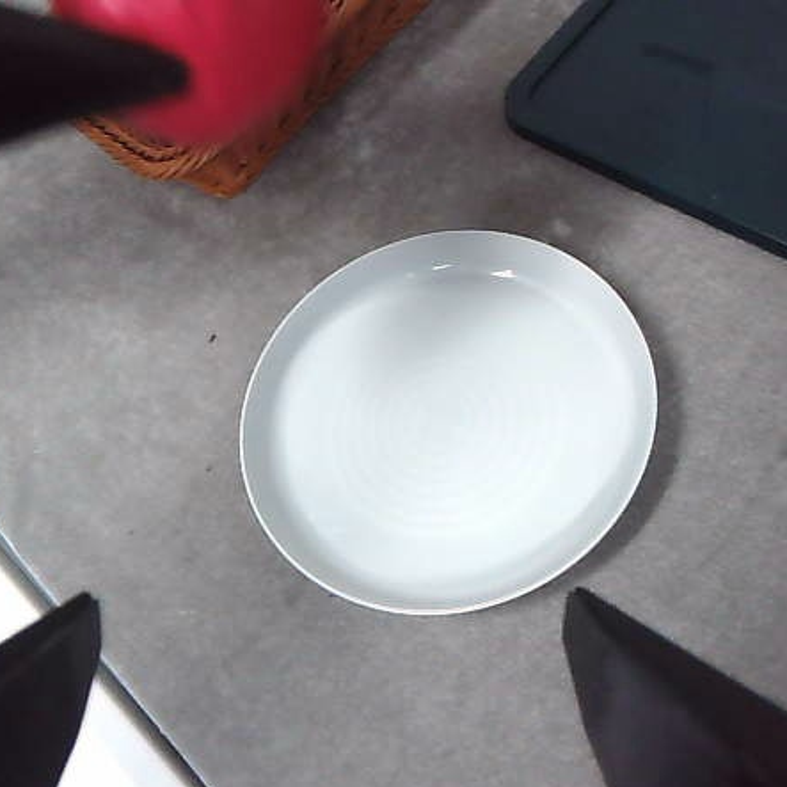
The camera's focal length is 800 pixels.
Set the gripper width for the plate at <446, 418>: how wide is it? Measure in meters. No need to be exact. I'd say 0.18 meters.
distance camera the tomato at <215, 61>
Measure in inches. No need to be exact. 9 inches.
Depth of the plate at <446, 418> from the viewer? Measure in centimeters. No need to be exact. Close to 37 centimeters.
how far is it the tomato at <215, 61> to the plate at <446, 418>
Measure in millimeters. About 189 millimeters.
